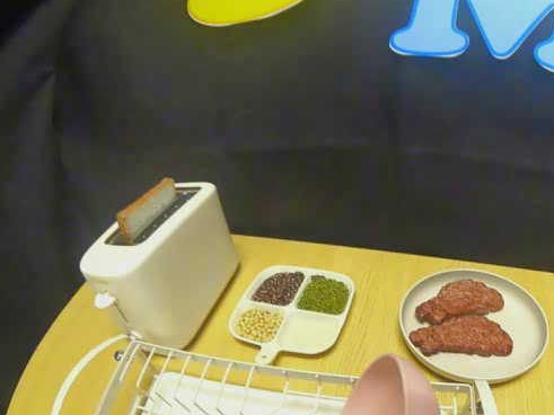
Question: Let me know the depth of point (212, 79). Roughly is fine.
Answer: The z-distance from the camera to point (212, 79) is 64 cm.

Question: What's the distance from my viewpoint to point (257, 201)? Roughly is fine.
Answer: The camera is separated from point (257, 201) by 73 cm.

Question: So how far is point (305, 203) from point (525, 106)? Roughly is fine.
Answer: A string stretched from point (305, 203) to point (525, 106) would measure 41 cm.

Question: the camera and point (481, 98) more than 70 cm apart? (Y/N)
Answer: N

